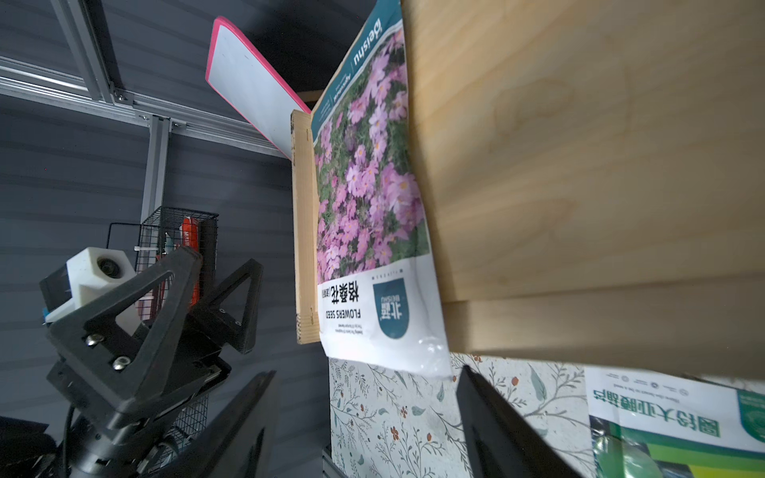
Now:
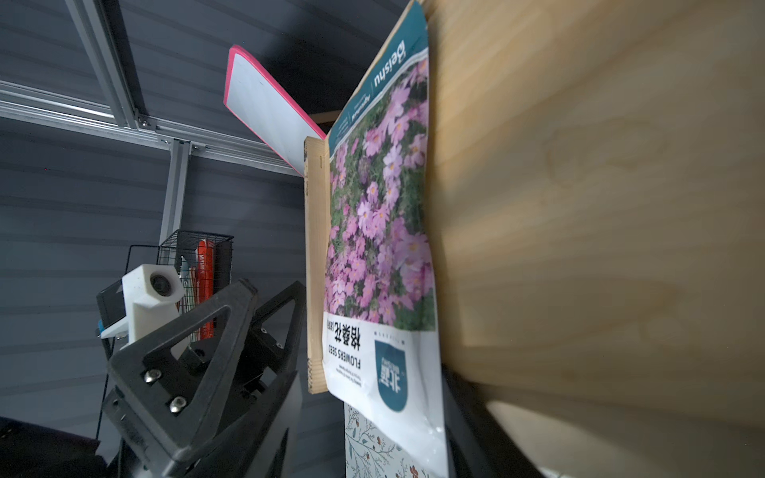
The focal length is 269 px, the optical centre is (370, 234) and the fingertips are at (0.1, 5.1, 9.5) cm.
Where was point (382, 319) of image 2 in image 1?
[378, 262]
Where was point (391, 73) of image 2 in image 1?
[370, 49]
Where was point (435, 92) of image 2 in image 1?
[412, 63]
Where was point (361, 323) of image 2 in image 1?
[358, 275]
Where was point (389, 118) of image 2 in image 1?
[371, 84]
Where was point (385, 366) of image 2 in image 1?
[384, 302]
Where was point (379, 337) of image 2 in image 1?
[377, 280]
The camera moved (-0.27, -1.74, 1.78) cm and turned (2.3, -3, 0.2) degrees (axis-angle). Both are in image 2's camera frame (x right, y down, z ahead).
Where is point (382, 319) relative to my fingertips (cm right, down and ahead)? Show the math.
In image 1: (378, 262)
Lens distortion: small
With the camera's turn undone = (378, 262) rotated by (-2.3, 3, -0.2) degrees = (392, 273)
Shift in y = 273 - 319 = -46 px
Pixels from centre = 273 - 234 = 39 px
Depth = (focal length * move down - pixels from centre * move ahead) / shift = (269 * (-1.74) - 39 * 1.78) / (-46) = (-468.06 - 69.42) / (-46) = -537.48 / (-46) = 11.7 cm
Right of the camera ≈ 0.5 cm
Down from the camera ≈ 3.4 cm
Offset = (right, down, depth) - fingertips = (0.5, 3.4, 11.7) - (0.1, 5.1, 9.5) = (0.4, -1.7, 2.2) cm
Would closing now pinch that exact spot? no
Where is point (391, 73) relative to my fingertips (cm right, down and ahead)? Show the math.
In image 1: (370, 49)
Lens distortion: small, but non-square pixels can throw off triangulation
Depth ≈ 13.4 cm
Right of the camera ≈ 1.0 cm
Down from the camera ≈ -7.5 cm
Offset = (right, down, depth) - fingertips = (1.0, -7.5, 13.4) - (0.1, 5.1, 9.5) = (0.9, -12.6, 3.9) cm
Would closing now pinch that exact spot? no
